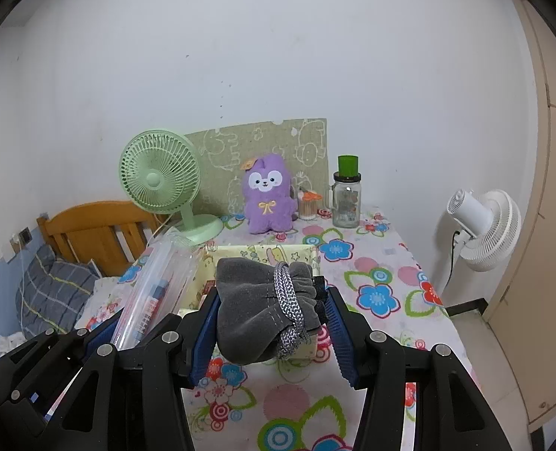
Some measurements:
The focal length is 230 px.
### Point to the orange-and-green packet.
I can't see the orange-and-green packet here.

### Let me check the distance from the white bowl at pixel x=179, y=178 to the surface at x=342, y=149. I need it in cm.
The camera can't see the white bowl from here.

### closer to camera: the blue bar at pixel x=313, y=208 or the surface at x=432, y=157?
No blue bar in view, so I can't say.

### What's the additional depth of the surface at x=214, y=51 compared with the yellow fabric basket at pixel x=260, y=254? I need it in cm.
Approx. 13.3 centimeters.

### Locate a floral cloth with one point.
x=369, y=277

